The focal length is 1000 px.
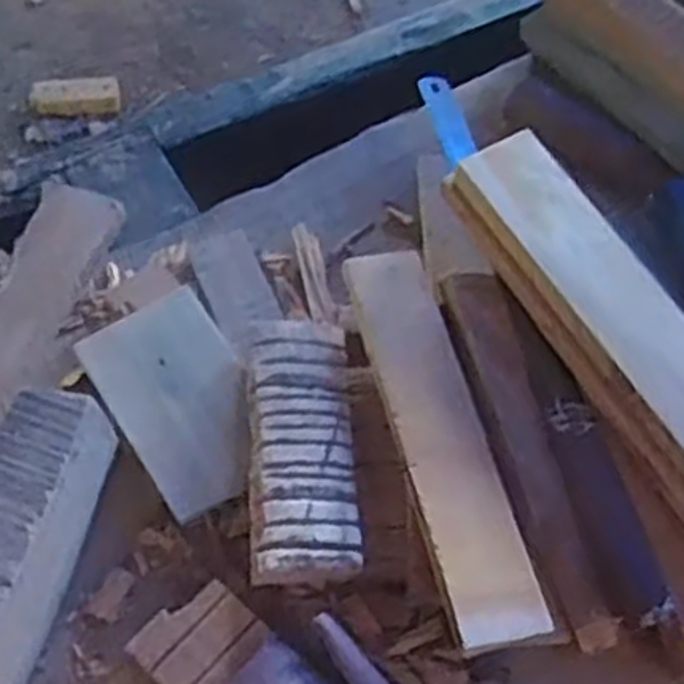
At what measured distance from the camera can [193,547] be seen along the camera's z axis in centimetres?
48.9

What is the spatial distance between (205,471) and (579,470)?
180 mm

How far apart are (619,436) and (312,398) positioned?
0.495 feet

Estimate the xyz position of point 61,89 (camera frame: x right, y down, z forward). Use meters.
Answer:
(-0.433, -0.389, 1.543)

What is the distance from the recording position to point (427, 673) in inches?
18.08

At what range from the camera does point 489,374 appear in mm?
494

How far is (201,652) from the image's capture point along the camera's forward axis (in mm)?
446

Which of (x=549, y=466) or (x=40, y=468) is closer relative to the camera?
(x=40, y=468)

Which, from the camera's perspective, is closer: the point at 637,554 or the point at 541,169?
the point at 637,554

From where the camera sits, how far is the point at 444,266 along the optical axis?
557mm

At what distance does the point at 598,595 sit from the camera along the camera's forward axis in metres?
0.451

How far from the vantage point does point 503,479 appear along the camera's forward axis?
46.9cm

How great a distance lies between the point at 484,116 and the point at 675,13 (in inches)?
5.01

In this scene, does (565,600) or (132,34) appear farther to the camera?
(132,34)

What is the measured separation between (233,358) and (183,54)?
125.1cm

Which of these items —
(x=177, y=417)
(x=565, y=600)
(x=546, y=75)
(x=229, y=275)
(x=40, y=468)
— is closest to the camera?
(x=40, y=468)

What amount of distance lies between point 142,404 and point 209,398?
0.110 ft

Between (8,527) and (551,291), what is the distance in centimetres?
27.4

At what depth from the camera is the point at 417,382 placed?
0.487 m

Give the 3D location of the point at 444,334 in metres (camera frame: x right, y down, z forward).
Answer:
(0.052, -0.004, 0.502)

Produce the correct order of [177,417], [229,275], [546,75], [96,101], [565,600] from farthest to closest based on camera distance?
[96,101] > [546,75] > [229,275] > [177,417] > [565,600]

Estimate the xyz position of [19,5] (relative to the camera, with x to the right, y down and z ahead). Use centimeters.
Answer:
(-54.7, -57.1, 169.7)

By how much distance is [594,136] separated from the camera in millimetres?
584
